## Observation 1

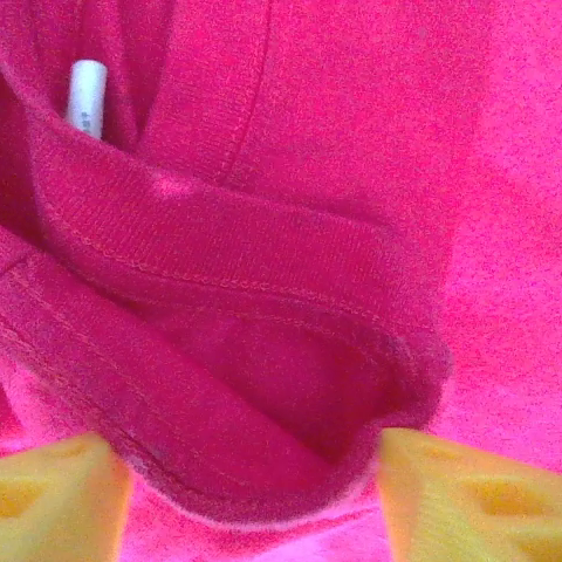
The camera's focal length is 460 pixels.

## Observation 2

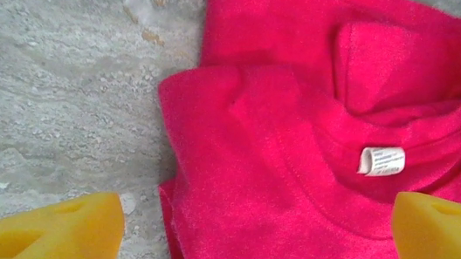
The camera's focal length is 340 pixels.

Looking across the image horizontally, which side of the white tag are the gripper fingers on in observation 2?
Left.

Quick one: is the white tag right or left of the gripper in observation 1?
Left.

